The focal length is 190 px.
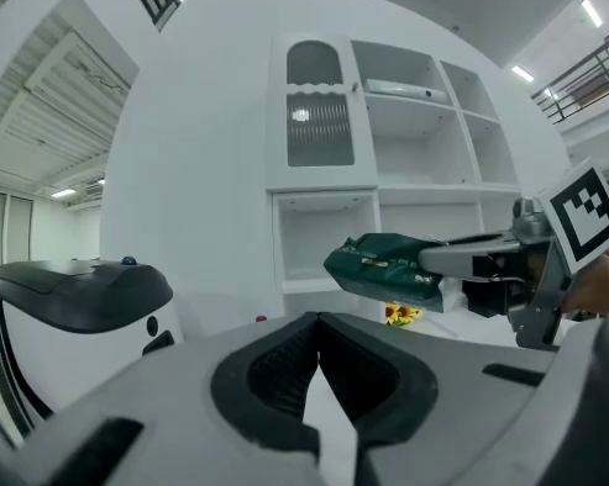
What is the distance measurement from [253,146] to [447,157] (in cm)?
81.7

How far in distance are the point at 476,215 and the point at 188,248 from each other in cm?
136.6

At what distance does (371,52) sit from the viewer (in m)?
0.509

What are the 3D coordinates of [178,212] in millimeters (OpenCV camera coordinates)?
(-567, -124, 748)

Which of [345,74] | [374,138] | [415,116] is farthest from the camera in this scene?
[374,138]

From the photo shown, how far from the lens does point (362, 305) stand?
0.648 meters

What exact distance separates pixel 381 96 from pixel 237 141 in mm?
610

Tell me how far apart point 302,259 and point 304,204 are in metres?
0.245

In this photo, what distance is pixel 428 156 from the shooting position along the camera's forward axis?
69.7 centimetres

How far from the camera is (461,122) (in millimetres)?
469

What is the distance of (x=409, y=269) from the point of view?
183 mm

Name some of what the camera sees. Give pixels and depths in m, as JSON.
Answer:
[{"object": "pack", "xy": [384, 267], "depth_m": 0.203}]

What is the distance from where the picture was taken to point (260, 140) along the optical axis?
729 mm

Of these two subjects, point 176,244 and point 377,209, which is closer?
point 377,209

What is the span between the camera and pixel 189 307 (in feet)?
2.465

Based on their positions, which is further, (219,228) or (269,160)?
(219,228)

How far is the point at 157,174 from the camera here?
748 mm

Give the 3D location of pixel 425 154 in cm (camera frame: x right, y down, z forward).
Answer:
(56.3, -40.3, 70.6)
